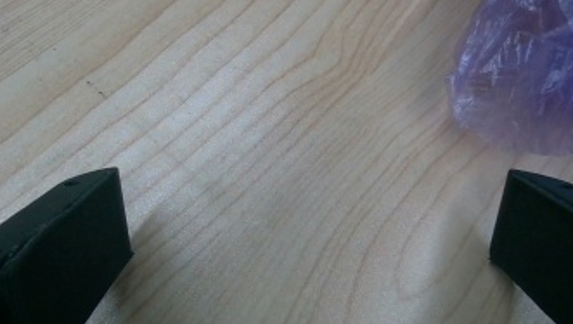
Which sits in front relative to the camera, point column 276, row 84 or point column 520, row 291?
Point column 520, row 291

depth of point column 572, row 155 relative to point column 57, row 201, how much more
(Unit: inches)
1.5 inches

What's the z-distance of point column 283, row 281 from the camera (inches)?
3.7 inches

Checking: how far is point column 463, row 317 from my camera right now (inches)?
3.5 inches

Let me know the depth of point column 49, row 255. (Unit: inches)
2.3 inches

What distance separates point column 572, row 155 from point column 49, row 255 (inches)?
5.0 inches

